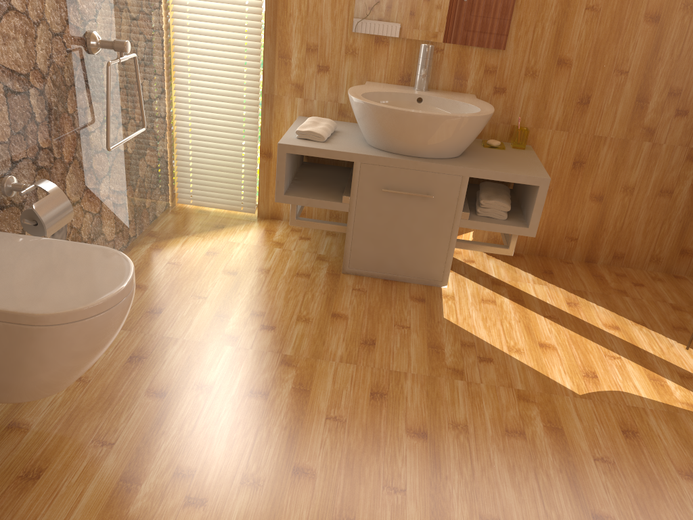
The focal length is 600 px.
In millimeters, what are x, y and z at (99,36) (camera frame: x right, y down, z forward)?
(-883, -796, 2141)

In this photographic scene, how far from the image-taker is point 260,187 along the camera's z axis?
10.3 feet

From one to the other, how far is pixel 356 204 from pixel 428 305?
53cm

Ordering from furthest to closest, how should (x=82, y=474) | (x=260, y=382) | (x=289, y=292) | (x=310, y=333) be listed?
(x=289, y=292), (x=310, y=333), (x=260, y=382), (x=82, y=474)

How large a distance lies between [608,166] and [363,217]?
1252 mm

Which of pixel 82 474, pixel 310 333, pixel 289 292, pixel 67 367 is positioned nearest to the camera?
pixel 67 367

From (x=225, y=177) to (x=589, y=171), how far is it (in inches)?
71.8

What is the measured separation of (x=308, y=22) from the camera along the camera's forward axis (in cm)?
276

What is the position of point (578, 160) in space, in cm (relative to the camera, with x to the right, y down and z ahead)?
(112, -48, 290)

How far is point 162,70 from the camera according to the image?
2.82m

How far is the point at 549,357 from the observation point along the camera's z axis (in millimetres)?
2311

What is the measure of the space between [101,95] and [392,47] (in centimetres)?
129

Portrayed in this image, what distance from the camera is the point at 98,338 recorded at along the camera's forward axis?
147 centimetres

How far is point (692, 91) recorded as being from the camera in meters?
2.71

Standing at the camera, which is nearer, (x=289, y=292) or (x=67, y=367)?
(x=67, y=367)

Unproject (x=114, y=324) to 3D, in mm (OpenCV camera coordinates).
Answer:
(-580, 162, 1501)

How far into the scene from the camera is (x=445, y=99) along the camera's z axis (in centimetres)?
269

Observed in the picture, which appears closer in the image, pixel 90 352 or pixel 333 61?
pixel 90 352

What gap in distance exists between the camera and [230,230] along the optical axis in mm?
3038

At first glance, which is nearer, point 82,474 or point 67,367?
point 67,367

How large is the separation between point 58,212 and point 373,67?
5.27 ft

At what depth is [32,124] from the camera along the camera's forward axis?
73.6 inches

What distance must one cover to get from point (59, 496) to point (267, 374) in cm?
73
